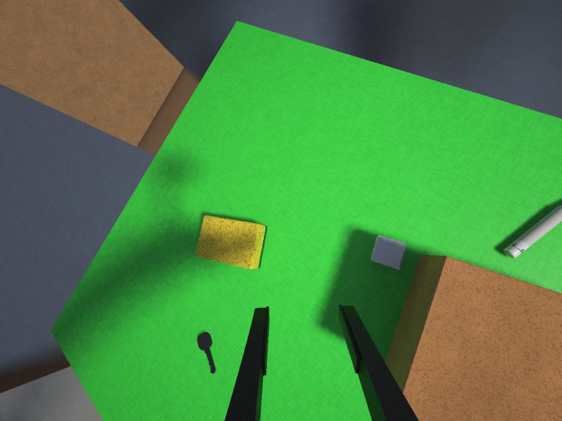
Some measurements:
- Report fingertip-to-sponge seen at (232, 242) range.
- around 202 mm
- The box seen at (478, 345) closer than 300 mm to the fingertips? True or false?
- true
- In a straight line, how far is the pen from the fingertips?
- around 255 mm
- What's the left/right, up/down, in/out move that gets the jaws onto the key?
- left: 120 mm, then down: 190 mm, then forward: 147 mm
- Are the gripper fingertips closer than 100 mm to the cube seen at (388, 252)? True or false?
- false
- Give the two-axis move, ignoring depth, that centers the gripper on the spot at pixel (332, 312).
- right: 49 mm, then down: 110 mm
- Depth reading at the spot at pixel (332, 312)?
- around 289 mm
